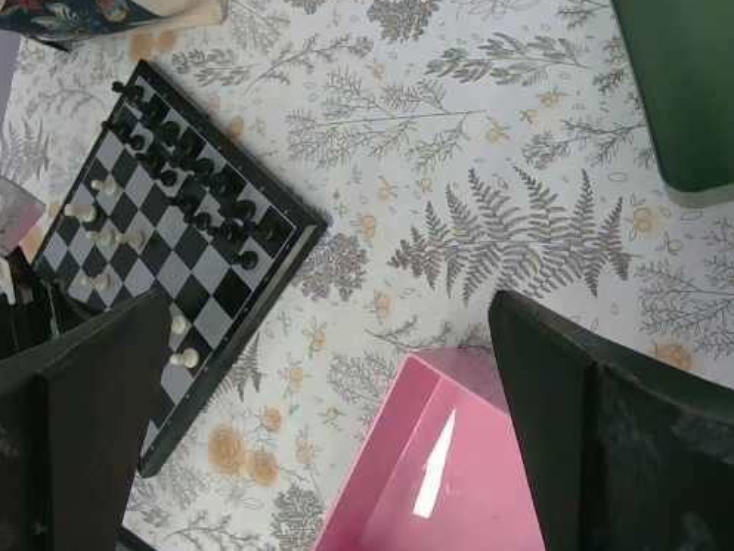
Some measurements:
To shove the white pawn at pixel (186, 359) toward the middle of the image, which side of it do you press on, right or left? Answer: left
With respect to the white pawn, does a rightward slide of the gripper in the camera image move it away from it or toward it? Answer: away from it
